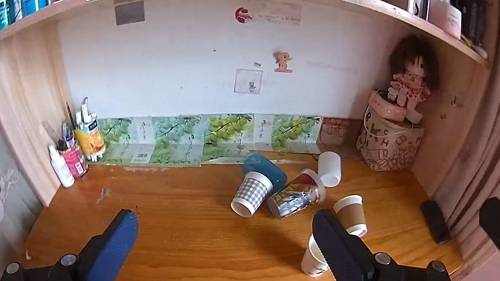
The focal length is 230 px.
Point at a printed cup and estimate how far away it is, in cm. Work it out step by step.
Position in the image: (255, 187)
Edges: (241, 215), (262, 175)
Size in the image = sqrt((262 - 241)**2 + (215 - 175)**2) = 45 px
Actual size ~ 10.2 cm
Depth = focal length * actual size / size in the image = 230 * 10.2 / 45 = 52.1 cm
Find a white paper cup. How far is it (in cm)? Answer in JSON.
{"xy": [329, 162], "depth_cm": 56.1}
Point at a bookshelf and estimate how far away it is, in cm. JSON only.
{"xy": [44, 69], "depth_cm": 44.8}
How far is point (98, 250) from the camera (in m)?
0.075
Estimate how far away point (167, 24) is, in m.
0.498
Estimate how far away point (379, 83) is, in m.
0.579
